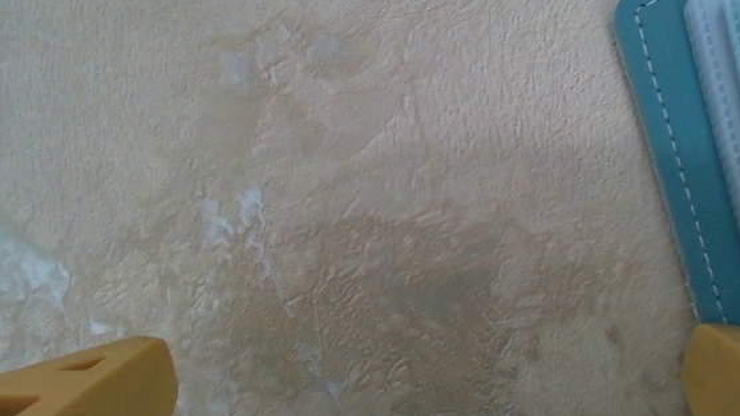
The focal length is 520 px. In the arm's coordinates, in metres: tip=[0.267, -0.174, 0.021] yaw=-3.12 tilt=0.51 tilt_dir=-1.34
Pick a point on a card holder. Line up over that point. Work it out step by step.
Card holder: at (664, 116)
Going straight down, the gripper lands at: (428, 342)
Error right in the picture ≈ 0.043 m
Error up in the picture ≈ 0.043 m
Picture right, in the arm's axes = (cos(yaw), sin(yaw)) = (cos(-3.12), sin(-3.12)) = (-1.000, -0.022)
Picture up, in the arm's axes = (-sin(yaw), cos(yaw)) = (0.022, -1.000)
Move = error right × picture right + error up × picture up = 0.043 × (-1.000, -0.022) + 0.043 × (0.022, -1.000) = (-0.042, -0.044) m
Goal = tip + move = (0.267, -0.174) + (-0.042, -0.044) = (0.225, -0.218) m
Distance to move = √((-0.042)² + (-0.044)²) = 0.061 m
Already lined up (within 0.02 m)? 0.061 ≥ 0.02, so no
